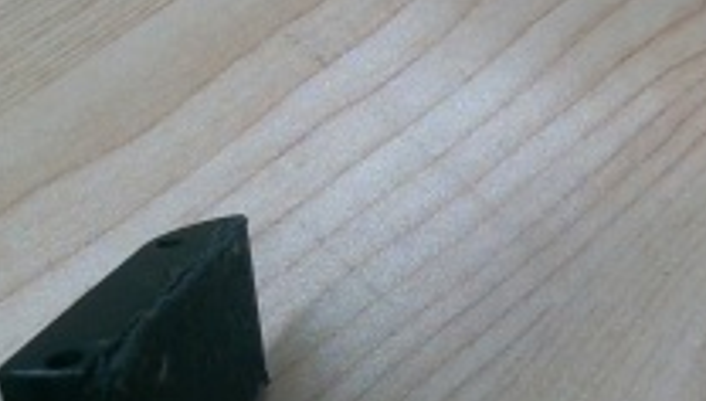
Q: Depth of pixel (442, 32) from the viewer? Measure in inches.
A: Roughly 5.3 in from the viewpoint.
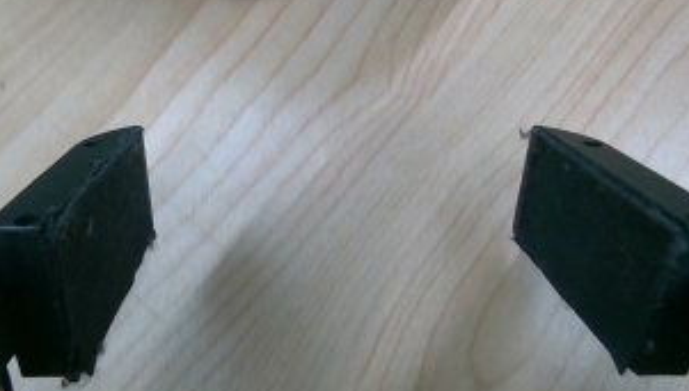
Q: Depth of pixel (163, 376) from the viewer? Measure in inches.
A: Roughly 4.5 in from the viewpoint.
